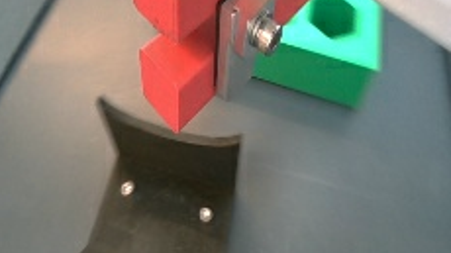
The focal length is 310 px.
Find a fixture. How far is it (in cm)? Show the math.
Pixel: (161, 228)
Opposite edges: (101, 206), (227, 234)
Span in the image = √((227 − 101)² + (234 − 206)²) = 129 px
Physical span ≈ 11.7 cm
Depth = focal length × physical span / span in the image = 310 × 11.7 / 129 = 28.1 cm
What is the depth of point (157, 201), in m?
0.284
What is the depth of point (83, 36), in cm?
38.7
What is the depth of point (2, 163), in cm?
31.5
